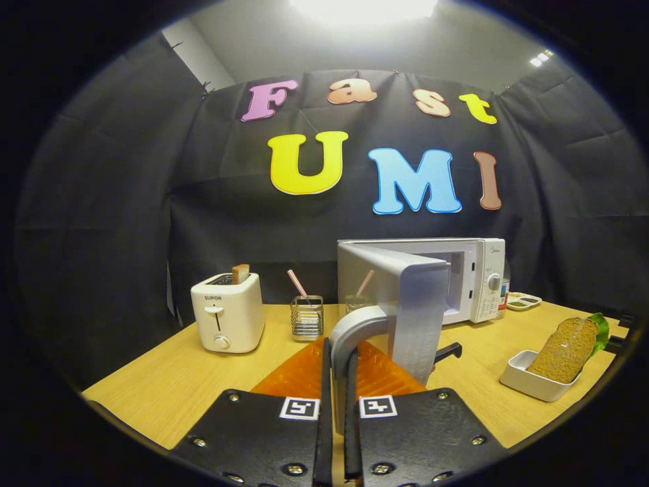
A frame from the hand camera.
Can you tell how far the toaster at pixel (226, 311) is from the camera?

about 37.3 cm

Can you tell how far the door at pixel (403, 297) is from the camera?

about 11.3 cm

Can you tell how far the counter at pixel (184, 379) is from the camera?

about 25.0 cm

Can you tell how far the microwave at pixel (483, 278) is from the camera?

about 41.3 cm

